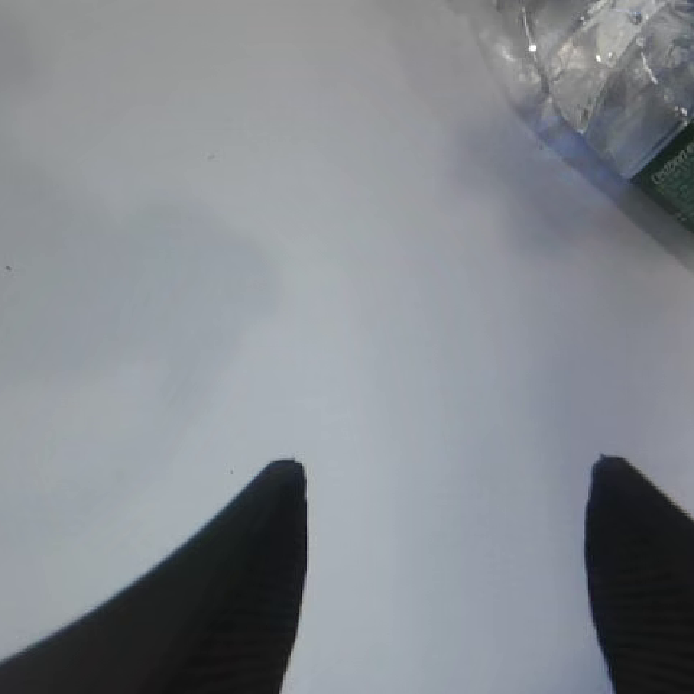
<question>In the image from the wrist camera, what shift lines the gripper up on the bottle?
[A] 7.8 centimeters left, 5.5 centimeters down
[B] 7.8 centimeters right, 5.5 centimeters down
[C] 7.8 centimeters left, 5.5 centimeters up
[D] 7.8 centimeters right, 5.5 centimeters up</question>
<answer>[D]</answer>
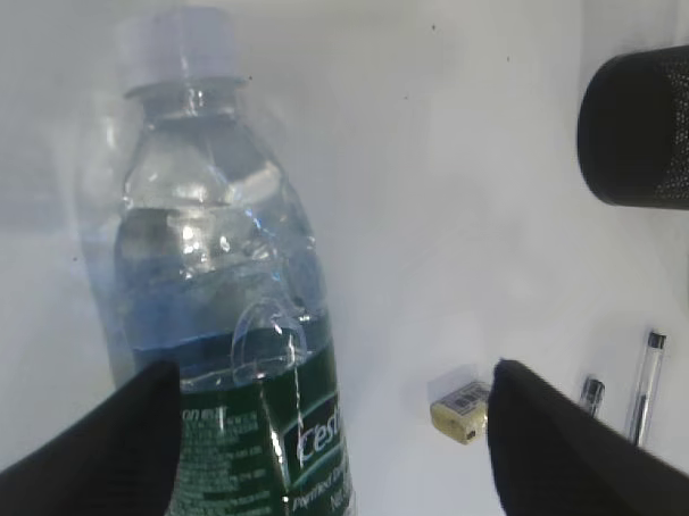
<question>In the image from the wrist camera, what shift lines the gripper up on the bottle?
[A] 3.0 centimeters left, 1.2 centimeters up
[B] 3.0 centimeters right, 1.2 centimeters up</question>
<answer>[A]</answer>
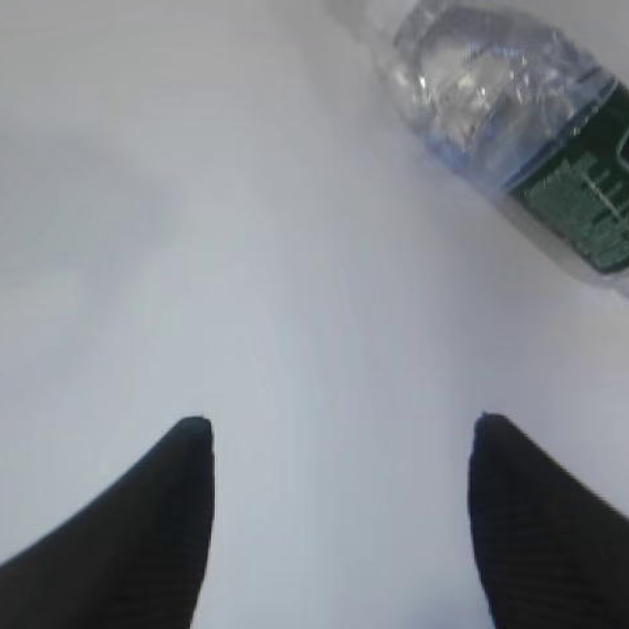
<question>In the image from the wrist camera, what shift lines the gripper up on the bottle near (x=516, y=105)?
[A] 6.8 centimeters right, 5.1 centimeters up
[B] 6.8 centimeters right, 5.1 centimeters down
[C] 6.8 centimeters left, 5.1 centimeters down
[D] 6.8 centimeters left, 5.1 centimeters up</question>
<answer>[A]</answer>
